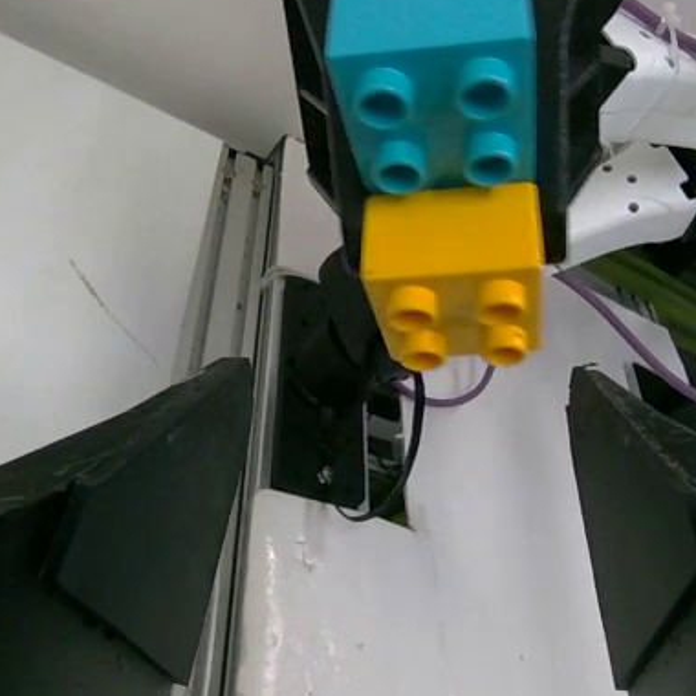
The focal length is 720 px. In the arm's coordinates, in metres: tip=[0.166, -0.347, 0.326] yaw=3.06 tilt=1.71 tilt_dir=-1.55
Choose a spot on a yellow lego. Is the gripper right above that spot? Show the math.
Yellow lego: at (453, 259)
Where the gripper would land: (404, 381)
Error right in the image ≈ -0.012 m (measured in the arm's xy plane; from this camera angle, the point appears right of the landing spot)
Error up in the image ≈ -0.002 m
Image right, in the arm's axes = (cos(yaw), sin(yaw)) = (cos(3.06), sin(3.06)) = (-0.997, 0.082)
Image up, in the arm's axes = (-sin(yaw), cos(yaw)) = (-0.082, -0.997)
Move = error right × image right + error up × image up = -0.012 × (-0.997, 0.082) + (-0.002) × (-0.082, -0.997) = (0.012, 0.001) m
Goal = tip + move = (0.166, -0.347) + (0.012, 0.001) = (0.178, -0.346) m
Distance to move = √(0.012² + 0.001²) = 0.012 m
Lined up (within 0.02 m)? 0.012 < 0.02, so yes
